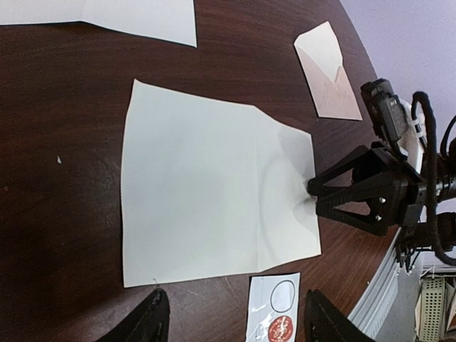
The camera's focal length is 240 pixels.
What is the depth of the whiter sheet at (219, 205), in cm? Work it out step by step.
True size ≈ 14.3 cm
Edges: (215, 99), (222, 275)
Size in pixels = √((222 − 215)² + (275 − 99)²) = 176 px
Distance from the camera = focal length × true size ÷ size in pixels = 240 × 14.3 ÷ 176 = 19.5 cm
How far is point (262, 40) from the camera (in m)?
0.255
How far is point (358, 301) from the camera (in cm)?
29.8
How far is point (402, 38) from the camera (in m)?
0.505
